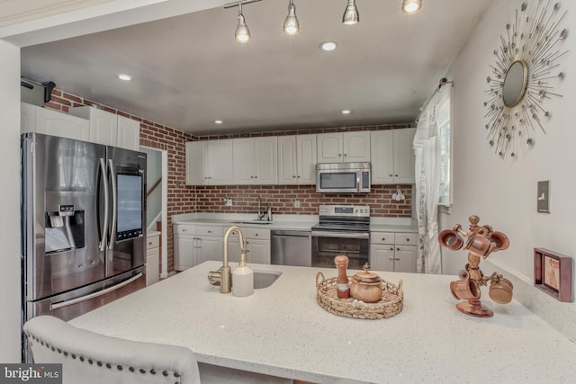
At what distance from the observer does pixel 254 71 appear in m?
2.27

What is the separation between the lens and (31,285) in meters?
1.70

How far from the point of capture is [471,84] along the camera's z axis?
67.2 inches

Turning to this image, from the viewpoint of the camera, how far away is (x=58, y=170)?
1.83m

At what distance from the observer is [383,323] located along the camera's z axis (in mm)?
1001

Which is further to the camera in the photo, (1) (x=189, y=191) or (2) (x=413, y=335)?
(1) (x=189, y=191)

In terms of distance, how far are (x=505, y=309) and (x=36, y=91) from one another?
3.44m

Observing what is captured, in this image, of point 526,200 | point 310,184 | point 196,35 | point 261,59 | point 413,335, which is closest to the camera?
point 413,335

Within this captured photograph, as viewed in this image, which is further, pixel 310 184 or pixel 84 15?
pixel 310 184

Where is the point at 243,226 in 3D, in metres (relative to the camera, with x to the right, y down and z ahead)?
(-0.62, 0.48, 3.96)

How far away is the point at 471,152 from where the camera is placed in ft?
5.60

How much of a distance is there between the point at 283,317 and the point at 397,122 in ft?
11.4

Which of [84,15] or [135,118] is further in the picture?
[135,118]

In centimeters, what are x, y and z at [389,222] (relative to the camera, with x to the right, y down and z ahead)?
(140, 42, 392)

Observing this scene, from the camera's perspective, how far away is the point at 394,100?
2939mm

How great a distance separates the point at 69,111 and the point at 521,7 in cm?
325

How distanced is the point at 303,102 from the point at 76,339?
2.79 meters

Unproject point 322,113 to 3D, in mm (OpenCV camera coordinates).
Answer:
(420, -948, 3432)

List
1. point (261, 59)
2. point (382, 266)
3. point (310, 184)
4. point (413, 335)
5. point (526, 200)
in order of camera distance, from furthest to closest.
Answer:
point (310, 184)
point (382, 266)
point (261, 59)
point (526, 200)
point (413, 335)

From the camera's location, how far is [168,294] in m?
1.33

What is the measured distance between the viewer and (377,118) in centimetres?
364

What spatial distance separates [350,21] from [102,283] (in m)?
2.34

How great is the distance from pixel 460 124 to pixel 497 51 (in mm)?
577
